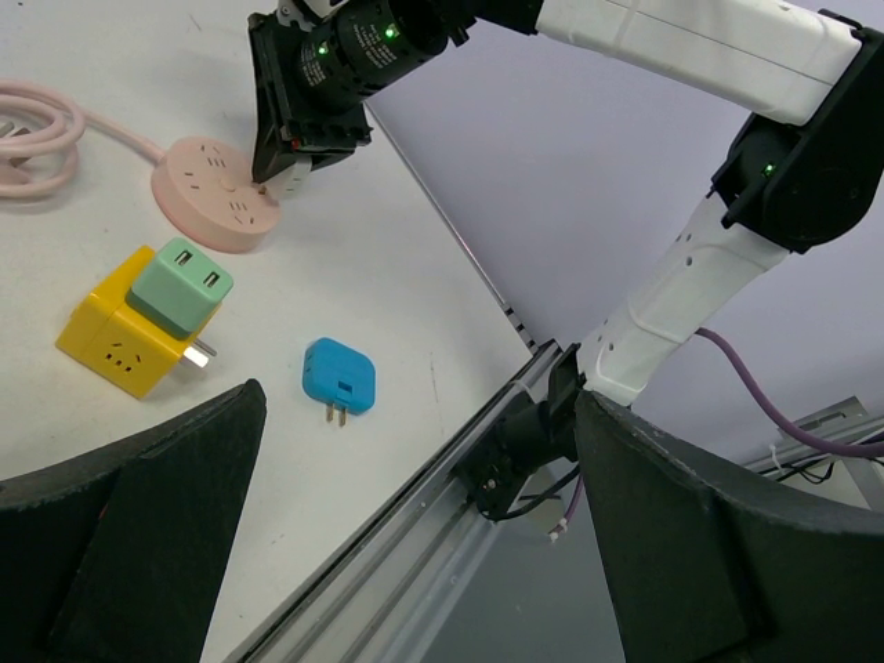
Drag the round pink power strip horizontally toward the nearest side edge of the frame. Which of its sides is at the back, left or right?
Right.
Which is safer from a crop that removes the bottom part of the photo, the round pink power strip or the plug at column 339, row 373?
The round pink power strip.
